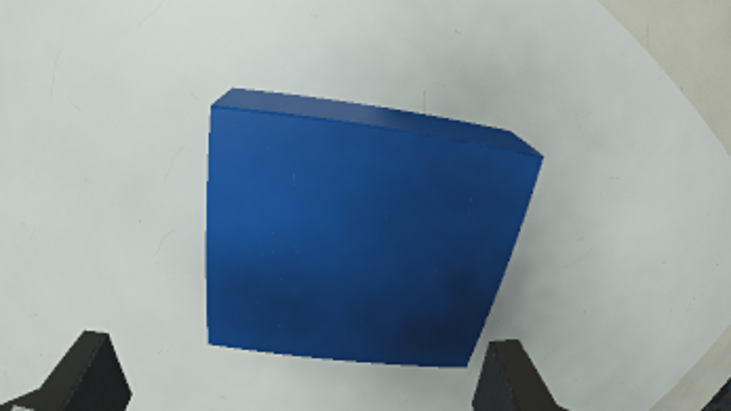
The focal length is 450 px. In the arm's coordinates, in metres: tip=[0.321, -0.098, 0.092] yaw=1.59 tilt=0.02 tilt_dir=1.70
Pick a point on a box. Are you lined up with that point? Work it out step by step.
Box: at (357, 228)
Spot straight below the gripper: (306, 226)
Error right in the picture ≈ 0.017 m
Error up in the picture ≈ -0.001 m
Picture right, in the arm's axes = (cos(yaw), sin(yaw)) = (cos(1.59), sin(1.59)) = (-0.019, 1.000)
Picture up, in the arm's axes = (-sin(yaw), cos(yaw)) = (-1.000, -0.019)
Move = error right * picture right + error up * picture up = 0.017 * (-0.019, 1.000) + (-0.001) * (-1.000, -0.019) = (0.001, 0.017) m
Target = tip + move = (0.321, -0.098) + (0.001, 0.017) = (0.322, -0.081) m
Distance to move = sqrt(0.001^2 + 0.017^2) = 0.017 m
Lined up (within 0.02 m)? 0.017 < 0.02, so yes
